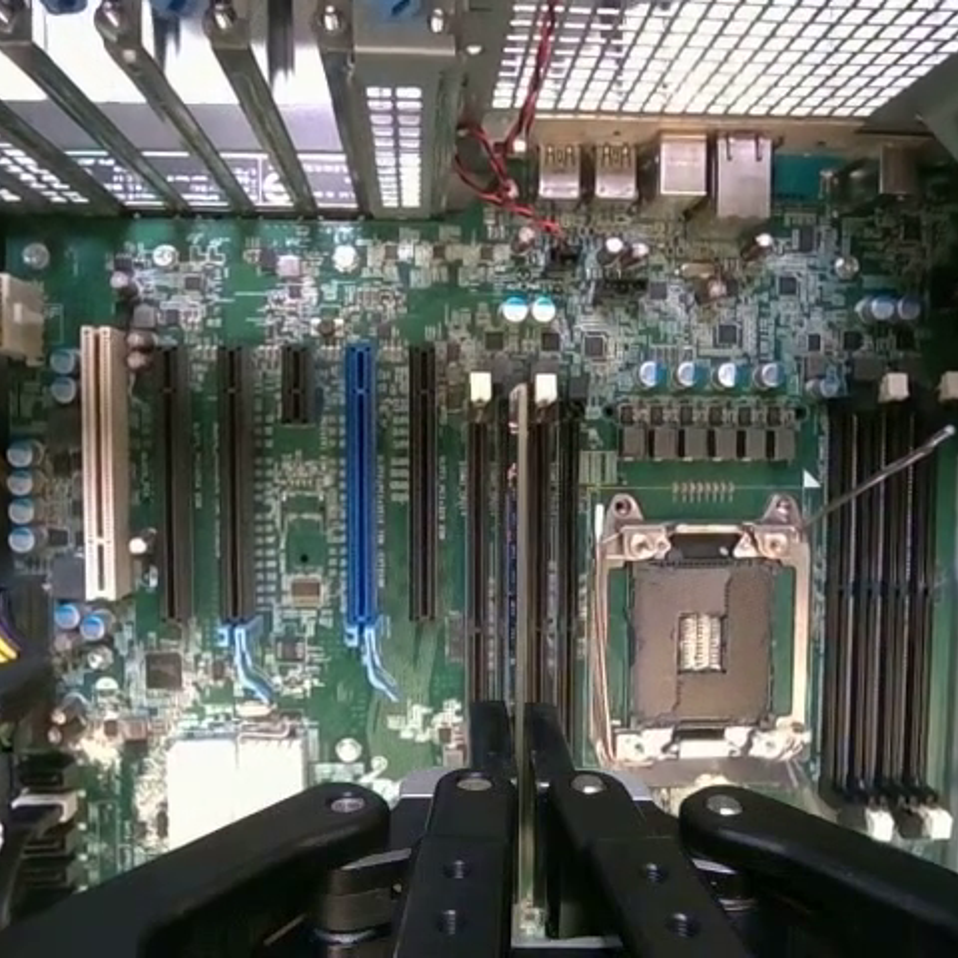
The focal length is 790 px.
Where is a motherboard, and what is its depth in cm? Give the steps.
Pixel: (296, 559)
Endpoints: (8, 542), (948, 491)
Size in pixels = sqrt((948 - 8)^2 + (542 - 491)^2) = 941 px
Actual size: about 31.6 cm
Depth = focal length * actual size / size in pixels = 790 * 31.6 / 941 = 26.5 cm
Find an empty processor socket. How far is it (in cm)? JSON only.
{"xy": [699, 627], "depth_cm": 26.9}
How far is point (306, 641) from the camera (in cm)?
26.5
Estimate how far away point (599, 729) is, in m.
0.27
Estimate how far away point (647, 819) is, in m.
0.10
